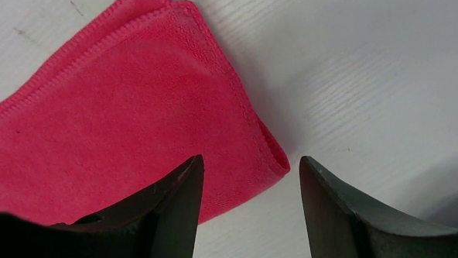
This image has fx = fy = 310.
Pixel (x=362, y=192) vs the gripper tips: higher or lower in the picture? lower
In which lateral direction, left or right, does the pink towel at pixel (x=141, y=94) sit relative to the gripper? left
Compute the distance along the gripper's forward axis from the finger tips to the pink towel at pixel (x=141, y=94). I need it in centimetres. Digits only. 6.3
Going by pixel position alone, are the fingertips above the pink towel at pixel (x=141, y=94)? no
